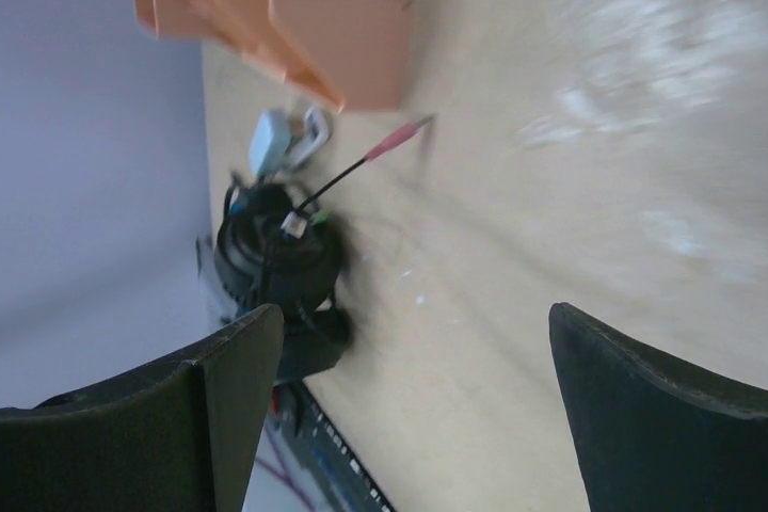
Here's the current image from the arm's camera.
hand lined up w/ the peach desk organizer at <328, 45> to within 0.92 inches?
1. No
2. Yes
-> 1
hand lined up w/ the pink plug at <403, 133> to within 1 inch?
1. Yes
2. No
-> 2
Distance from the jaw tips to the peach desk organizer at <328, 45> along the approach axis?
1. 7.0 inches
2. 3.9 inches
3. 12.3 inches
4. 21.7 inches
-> 1
